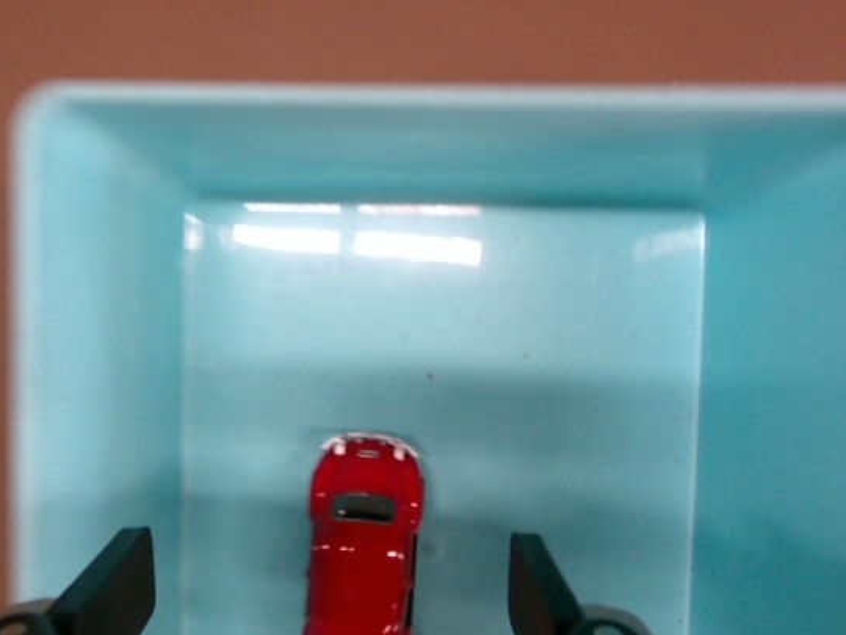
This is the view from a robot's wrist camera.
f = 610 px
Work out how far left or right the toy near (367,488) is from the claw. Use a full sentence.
The off-center distance of the toy near (367,488) from the gripper centerline is 0.8 centimetres to the right.

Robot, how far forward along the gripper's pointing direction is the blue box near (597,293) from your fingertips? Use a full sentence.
Projected onto the approach axis, the distance from the fingertips to the blue box comes to 9.8 centimetres.

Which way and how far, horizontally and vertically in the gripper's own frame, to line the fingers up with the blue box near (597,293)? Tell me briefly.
You'd move 10.5 centimetres to the right and 6.3 centimetres up.

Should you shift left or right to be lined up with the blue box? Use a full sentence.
In this image, the blue box sits on the gripper's right.

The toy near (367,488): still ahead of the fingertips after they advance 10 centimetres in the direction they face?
No

